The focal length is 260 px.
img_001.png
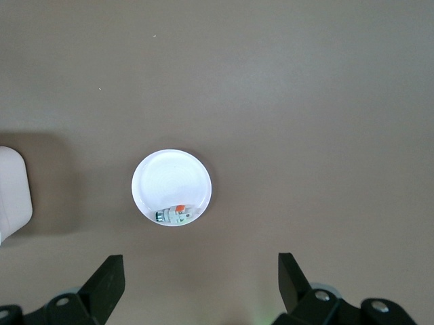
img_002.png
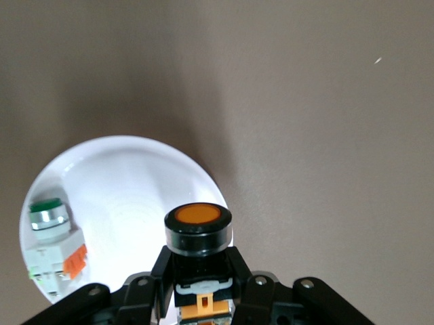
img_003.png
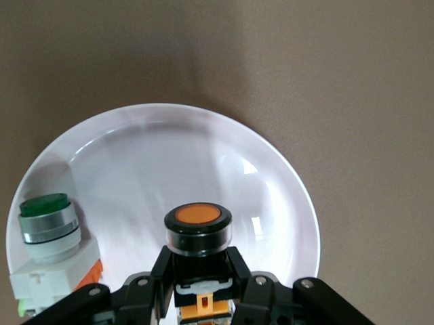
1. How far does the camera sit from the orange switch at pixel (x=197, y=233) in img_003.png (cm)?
About 11.9 centimeters.
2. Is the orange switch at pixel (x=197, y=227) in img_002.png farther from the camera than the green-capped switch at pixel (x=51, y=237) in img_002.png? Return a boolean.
False
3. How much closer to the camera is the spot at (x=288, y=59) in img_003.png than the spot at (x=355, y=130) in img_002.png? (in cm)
9.1 centimeters.
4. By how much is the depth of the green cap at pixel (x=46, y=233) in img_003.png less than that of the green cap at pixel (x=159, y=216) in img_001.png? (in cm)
47.1 centimeters.
